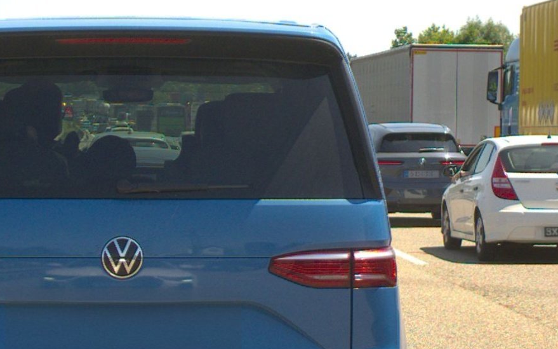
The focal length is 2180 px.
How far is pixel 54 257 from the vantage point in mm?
6771

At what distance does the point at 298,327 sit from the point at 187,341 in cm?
36

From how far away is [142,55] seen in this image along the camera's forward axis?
6.85m

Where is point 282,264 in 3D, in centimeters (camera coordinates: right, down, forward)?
(1, 28, 678)

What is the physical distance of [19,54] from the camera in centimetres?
685

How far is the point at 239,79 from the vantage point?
6927 mm

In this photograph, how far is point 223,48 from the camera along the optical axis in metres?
6.86

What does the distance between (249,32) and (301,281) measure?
0.99 meters

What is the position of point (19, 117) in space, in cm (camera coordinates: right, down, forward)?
(-88, -19, 739)

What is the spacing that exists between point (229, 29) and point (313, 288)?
1.00m

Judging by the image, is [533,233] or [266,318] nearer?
[266,318]

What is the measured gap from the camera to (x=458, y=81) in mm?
60098

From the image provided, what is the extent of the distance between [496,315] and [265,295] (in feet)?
37.5

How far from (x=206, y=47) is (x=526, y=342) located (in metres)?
9.27

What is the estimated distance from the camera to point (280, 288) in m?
6.79

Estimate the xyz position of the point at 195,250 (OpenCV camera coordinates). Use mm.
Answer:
(-260, 235, 6792)

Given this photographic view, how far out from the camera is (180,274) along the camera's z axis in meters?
6.78

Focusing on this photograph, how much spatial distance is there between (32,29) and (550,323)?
1056 centimetres

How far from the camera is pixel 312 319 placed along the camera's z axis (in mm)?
6811

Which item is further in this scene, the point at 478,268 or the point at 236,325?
the point at 478,268

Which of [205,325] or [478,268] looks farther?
[478,268]
